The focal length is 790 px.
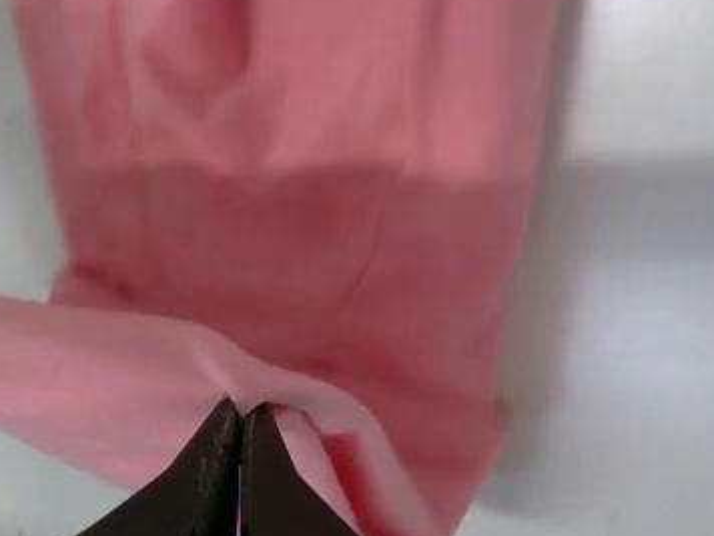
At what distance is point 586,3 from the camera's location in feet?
0.682

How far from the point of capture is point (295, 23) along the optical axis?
0.813 ft

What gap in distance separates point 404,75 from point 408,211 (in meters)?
0.041

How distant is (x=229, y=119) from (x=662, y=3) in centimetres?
13.7

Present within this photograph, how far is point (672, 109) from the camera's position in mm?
206

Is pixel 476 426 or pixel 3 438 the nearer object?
pixel 476 426

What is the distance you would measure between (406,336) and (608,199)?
0.248ft

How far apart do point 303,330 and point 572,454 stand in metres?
0.098

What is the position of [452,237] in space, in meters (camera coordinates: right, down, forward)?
(0.028, -0.009, 0.242)

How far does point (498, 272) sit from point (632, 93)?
62 millimetres

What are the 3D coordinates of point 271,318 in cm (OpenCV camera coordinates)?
(-3.2, 1.8, 28.7)

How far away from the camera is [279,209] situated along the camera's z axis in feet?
0.895

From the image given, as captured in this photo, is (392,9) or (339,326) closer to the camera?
(392,9)

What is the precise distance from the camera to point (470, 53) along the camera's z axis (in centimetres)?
21.9

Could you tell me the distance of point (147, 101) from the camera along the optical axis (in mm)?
285

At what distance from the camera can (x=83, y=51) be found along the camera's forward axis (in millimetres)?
293

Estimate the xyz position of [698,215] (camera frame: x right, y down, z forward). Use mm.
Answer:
(87, -13, 212)

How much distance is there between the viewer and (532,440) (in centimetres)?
26.3

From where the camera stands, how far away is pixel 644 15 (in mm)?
202

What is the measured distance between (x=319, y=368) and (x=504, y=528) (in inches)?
3.47

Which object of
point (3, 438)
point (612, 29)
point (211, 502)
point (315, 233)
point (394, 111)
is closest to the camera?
point (211, 502)

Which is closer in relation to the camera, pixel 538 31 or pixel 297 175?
pixel 538 31

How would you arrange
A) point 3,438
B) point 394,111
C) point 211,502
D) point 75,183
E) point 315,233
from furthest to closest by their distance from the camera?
point 3,438
point 75,183
point 315,233
point 394,111
point 211,502
